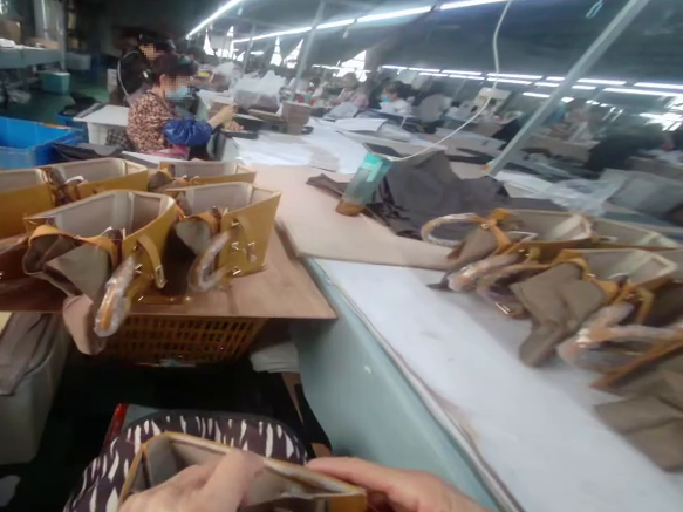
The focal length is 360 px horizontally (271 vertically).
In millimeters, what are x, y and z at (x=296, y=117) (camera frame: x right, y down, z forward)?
(-258, -1092, 2191)

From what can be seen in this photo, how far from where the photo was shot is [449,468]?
441 mm

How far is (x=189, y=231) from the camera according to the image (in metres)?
0.482

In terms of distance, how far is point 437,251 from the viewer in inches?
38.69

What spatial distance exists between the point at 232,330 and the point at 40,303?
0.387 m

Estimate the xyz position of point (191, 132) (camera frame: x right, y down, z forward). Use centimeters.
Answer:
(-64.2, -73.8, 150.3)

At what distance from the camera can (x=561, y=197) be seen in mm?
2078

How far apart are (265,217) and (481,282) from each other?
39.7cm

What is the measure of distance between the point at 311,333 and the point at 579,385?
1.248 feet

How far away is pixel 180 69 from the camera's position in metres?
1.459

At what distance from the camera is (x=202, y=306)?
0.532 meters

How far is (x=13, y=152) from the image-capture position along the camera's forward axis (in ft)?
3.031

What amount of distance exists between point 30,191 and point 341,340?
54.8cm

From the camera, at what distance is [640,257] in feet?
2.709

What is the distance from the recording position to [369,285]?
0.749m

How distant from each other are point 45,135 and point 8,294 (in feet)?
4.524

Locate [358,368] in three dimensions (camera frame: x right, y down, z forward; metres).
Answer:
(0.020, 0.211, 0.560)
